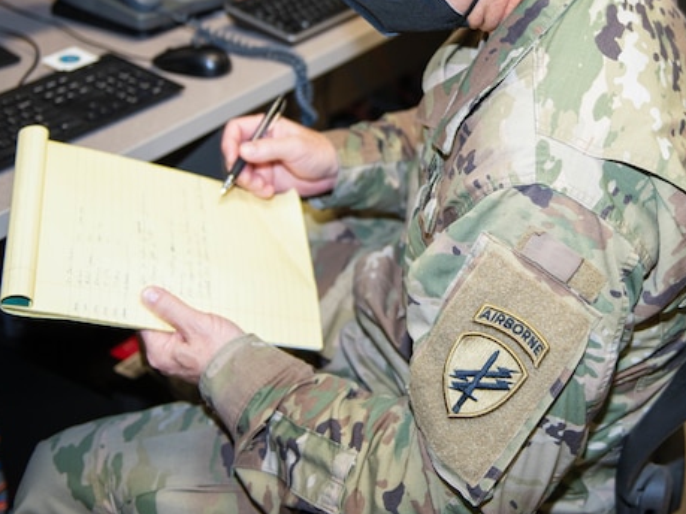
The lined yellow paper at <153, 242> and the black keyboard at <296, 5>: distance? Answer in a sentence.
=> I'd say 0.47 metres.
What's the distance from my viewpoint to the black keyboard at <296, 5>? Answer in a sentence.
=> The black keyboard at <296, 5> sits about 1.81 metres away.
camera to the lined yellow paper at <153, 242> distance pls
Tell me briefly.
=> Close to 1.41 metres.
